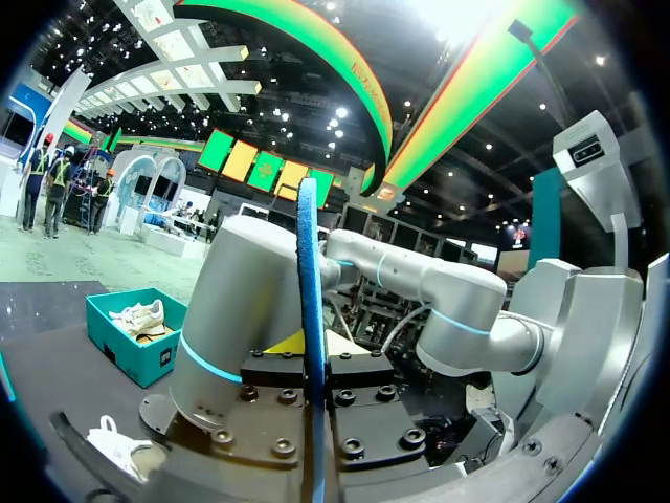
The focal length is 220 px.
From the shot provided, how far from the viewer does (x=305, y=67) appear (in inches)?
146.45

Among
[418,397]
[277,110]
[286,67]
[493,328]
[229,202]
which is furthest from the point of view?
[229,202]

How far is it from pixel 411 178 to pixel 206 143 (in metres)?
6.72

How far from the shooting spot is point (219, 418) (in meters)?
0.13

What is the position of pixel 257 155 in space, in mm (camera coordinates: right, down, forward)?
(-2264, -3067, 6441)

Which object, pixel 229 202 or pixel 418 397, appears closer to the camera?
pixel 418 397

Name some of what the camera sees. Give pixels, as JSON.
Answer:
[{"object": "insole", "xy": [312, 314]}]

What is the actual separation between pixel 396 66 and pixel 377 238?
3921 millimetres

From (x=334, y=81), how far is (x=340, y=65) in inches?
22.23

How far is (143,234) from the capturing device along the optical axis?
4078mm

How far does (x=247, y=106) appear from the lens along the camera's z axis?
531.9 cm

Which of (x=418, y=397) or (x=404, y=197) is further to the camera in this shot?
(x=404, y=197)

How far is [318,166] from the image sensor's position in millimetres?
6956

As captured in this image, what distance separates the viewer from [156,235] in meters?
4.20

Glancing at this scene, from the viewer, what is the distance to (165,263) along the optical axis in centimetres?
371.5

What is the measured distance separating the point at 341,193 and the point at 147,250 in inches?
235.68

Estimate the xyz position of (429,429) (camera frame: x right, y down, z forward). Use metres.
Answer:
(0.920, 1.599, 1.343)

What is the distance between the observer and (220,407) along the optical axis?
126 millimetres
